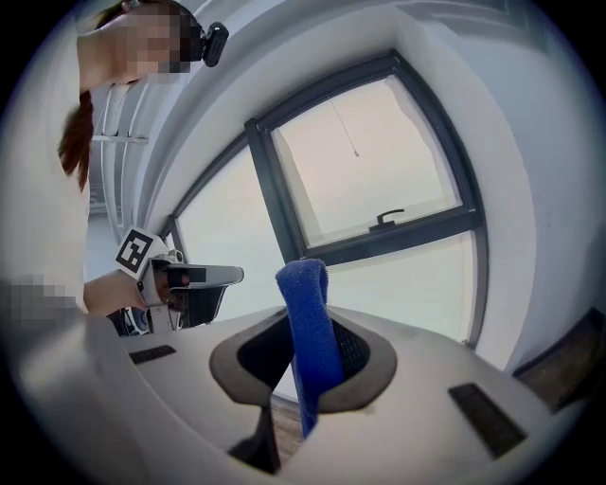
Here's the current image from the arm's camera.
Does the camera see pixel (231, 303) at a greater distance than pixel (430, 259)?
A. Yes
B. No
A.
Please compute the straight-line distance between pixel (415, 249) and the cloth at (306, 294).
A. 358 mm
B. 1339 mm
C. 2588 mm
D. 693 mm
D.
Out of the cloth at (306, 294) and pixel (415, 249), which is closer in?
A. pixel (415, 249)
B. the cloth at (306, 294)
B.
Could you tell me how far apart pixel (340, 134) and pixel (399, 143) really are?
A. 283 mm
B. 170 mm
A.
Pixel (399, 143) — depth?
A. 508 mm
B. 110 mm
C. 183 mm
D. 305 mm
A.
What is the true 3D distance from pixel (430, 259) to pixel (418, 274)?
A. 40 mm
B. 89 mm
B.
